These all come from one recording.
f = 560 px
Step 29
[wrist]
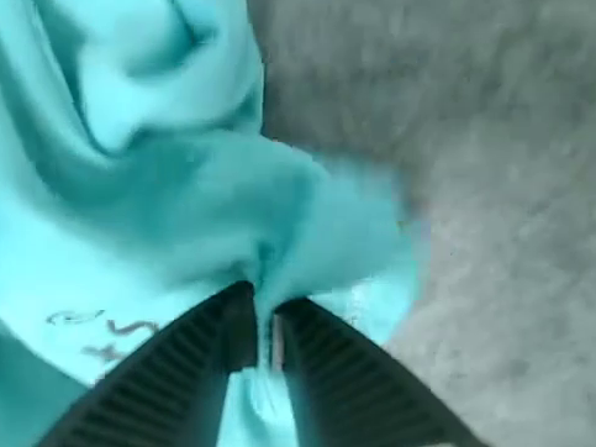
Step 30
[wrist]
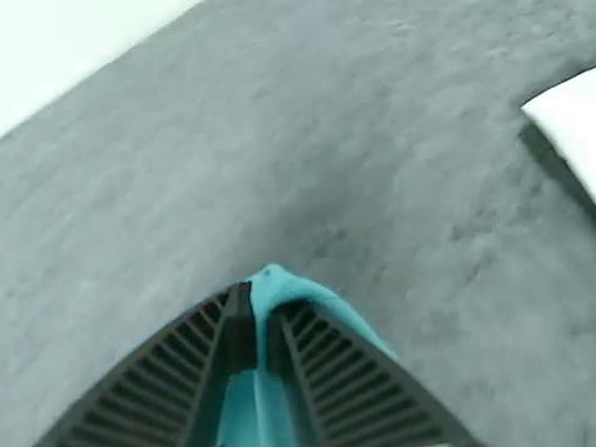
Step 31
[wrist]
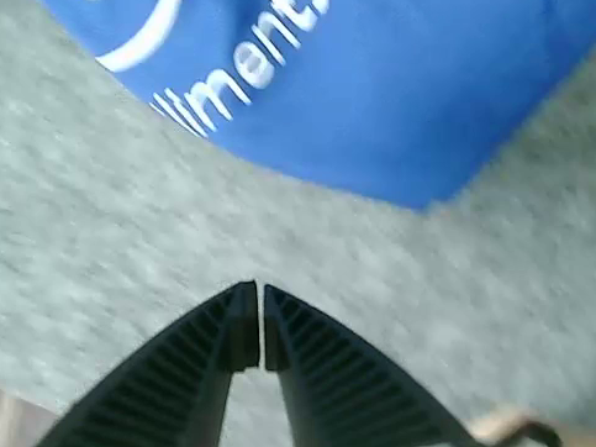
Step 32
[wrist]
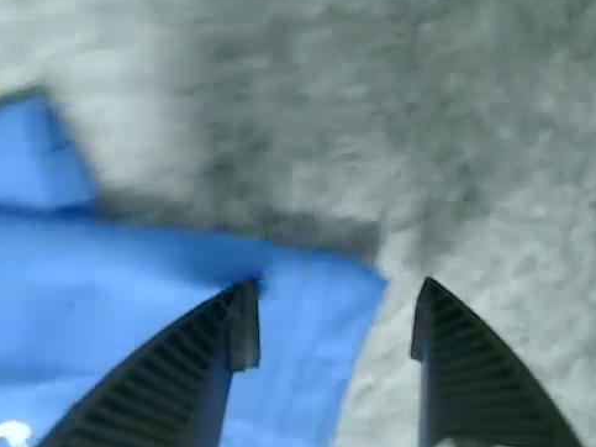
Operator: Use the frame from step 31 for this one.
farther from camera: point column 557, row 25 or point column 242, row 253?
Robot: point column 242, row 253
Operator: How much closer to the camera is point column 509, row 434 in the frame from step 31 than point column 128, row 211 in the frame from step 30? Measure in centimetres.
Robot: 12.5
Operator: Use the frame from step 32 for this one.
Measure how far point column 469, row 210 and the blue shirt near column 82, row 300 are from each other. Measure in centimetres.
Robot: 8.9
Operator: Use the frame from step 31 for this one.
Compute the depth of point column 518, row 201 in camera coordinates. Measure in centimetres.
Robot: 20.2
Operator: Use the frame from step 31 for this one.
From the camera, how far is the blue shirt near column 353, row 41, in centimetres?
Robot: 19.4
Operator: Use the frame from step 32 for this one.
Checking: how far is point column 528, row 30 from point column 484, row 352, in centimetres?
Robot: 6.4
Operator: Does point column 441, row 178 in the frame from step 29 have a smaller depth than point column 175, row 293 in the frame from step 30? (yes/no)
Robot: yes
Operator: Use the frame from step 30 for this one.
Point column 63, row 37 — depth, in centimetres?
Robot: 36.8
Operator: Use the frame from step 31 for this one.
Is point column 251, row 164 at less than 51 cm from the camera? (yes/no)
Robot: yes
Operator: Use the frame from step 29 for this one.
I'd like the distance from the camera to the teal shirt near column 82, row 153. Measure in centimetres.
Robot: 11.2
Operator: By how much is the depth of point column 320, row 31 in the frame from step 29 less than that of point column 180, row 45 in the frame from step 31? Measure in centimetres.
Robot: 4.1
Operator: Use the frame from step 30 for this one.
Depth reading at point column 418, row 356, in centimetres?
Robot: 29.3
